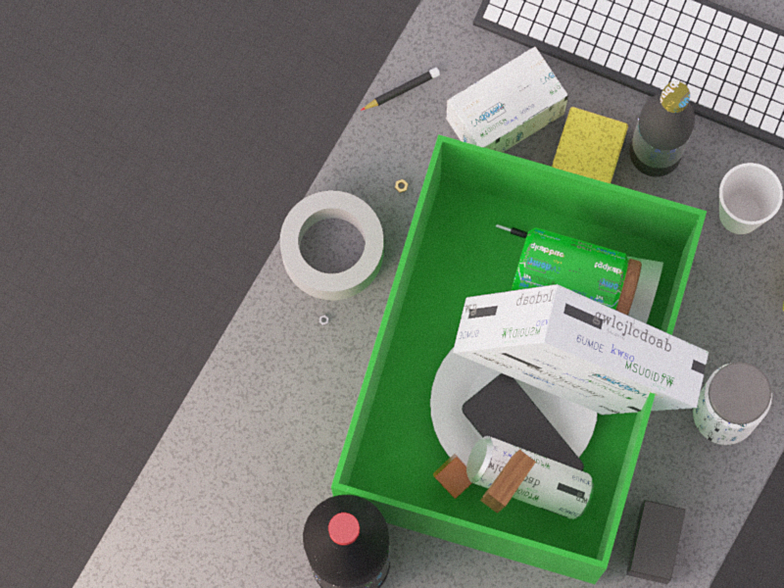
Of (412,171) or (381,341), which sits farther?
(412,171)

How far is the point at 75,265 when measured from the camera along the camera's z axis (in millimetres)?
3637

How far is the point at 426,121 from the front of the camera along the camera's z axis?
2.96 metres

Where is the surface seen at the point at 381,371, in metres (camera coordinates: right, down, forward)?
(-0.012, 0.087, 2.886)

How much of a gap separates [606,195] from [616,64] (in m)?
0.23

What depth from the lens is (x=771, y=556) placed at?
354.6 centimetres

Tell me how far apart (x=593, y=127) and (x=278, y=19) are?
912 mm

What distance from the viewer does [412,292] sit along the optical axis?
2.91 m

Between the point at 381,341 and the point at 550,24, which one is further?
the point at 550,24

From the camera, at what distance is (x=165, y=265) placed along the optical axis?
3.64 metres

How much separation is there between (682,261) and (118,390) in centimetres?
104.1

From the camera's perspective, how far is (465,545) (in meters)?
2.85

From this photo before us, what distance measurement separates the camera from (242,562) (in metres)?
2.85

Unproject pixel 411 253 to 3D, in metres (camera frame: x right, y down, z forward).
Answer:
(0.021, -0.044, 2.799)

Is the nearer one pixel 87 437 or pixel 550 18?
pixel 550 18

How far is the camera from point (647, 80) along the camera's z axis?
9.677 ft

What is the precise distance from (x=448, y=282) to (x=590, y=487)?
293mm
